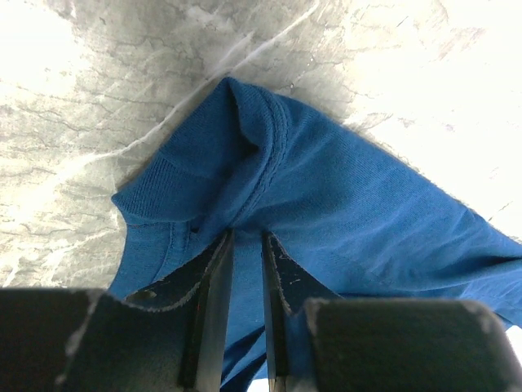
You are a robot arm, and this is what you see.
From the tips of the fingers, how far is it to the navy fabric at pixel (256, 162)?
About 4 cm
